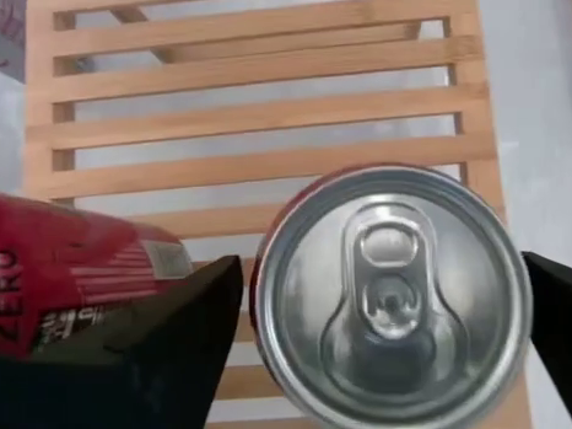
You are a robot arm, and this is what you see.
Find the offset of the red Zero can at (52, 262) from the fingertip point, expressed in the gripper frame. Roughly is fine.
Left: 89 mm, then up: 6 mm, then back: 1 mm.
